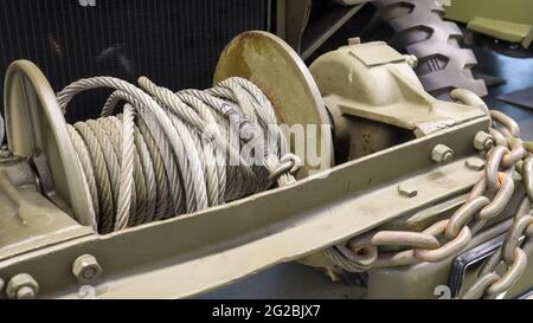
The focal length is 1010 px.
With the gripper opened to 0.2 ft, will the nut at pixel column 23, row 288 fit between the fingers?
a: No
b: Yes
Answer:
b
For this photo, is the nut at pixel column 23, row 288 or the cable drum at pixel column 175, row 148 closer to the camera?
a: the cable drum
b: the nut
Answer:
b
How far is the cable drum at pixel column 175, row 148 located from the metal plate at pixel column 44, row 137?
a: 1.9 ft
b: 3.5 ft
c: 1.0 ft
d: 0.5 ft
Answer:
d
